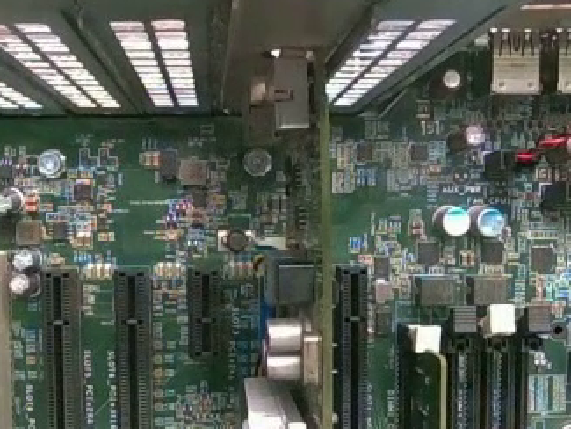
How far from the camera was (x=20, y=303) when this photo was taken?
191mm

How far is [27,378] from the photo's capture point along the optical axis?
191mm

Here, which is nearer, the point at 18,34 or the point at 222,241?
the point at 18,34

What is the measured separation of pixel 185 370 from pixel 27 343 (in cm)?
4.6

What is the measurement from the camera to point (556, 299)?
0.681 feet

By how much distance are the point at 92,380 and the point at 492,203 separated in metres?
0.127

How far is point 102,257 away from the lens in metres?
0.195

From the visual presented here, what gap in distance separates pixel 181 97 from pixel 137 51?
4.8 cm

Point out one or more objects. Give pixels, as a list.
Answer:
- gpu (281, 399)

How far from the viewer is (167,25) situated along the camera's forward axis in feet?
0.351

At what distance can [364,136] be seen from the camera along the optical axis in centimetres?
20.3

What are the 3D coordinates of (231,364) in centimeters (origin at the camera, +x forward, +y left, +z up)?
(19.8, 1.6, -4.4)

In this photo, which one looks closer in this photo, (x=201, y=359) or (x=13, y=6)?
(x=13, y=6)

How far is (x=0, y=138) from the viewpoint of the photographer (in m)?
0.193

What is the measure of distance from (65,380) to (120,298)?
0.029 meters

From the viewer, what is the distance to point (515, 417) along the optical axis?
0.204 metres

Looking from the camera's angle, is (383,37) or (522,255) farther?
(522,255)

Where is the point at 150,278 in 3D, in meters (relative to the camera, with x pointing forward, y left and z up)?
(0.195, 0.039, -0.018)
